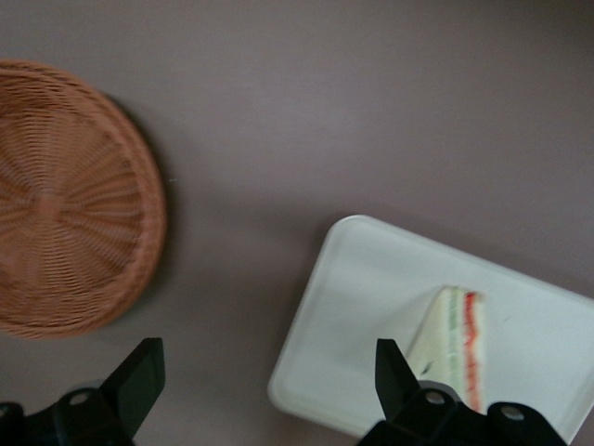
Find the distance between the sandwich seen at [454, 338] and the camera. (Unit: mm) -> around 384 mm
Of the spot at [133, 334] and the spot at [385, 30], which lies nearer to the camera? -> the spot at [385, 30]
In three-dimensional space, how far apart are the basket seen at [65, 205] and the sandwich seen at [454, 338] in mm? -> around 460 mm
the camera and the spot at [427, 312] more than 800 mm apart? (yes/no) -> no
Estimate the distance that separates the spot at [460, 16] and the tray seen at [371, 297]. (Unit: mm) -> around 322 mm
